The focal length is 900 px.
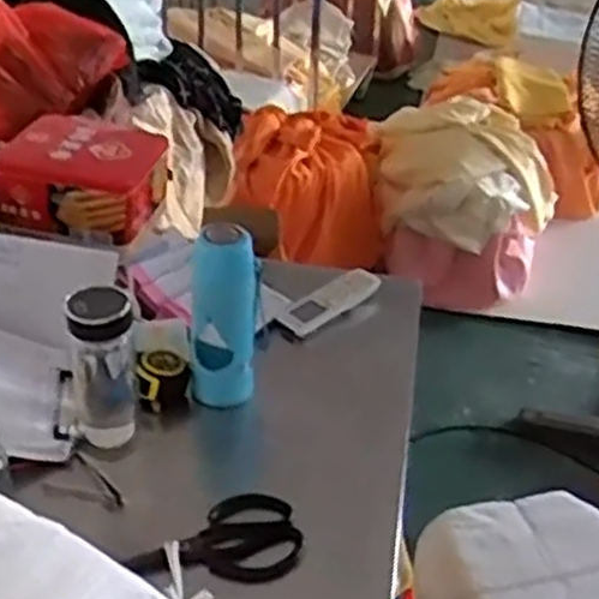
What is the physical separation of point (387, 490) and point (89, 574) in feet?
1.627

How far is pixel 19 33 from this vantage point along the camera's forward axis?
1.481m

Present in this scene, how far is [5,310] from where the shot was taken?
3.499 ft

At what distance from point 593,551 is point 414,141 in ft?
5.129

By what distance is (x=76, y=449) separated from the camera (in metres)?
0.962

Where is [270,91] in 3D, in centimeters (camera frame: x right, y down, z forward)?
(-8.5, -61.6, 268.4)

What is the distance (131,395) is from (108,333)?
0.117 meters

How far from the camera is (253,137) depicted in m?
2.389

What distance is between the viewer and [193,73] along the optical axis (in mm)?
1829

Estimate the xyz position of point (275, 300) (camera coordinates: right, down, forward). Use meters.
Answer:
(-0.032, 0.002, 1.198)

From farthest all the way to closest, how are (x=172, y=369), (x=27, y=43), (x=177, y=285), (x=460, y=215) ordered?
(x=460, y=215) > (x=27, y=43) > (x=177, y=285) > (x=172, y=369)

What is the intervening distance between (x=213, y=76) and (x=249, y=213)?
0.305 metres

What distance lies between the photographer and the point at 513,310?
2.530 m

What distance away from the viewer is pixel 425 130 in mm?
2611

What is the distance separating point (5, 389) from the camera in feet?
3.167

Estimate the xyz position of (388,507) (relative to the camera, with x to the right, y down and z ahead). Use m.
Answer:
(0.105, 0.246, 1.066)

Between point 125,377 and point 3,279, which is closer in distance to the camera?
point 125,377

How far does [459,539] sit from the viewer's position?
1.336 metres

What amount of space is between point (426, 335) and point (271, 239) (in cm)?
55.1

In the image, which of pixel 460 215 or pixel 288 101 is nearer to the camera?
pixel 460 215

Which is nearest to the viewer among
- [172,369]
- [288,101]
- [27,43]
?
[172,369]

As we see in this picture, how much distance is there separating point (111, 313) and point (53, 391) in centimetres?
16.2

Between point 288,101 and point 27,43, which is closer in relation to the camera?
point 27,43
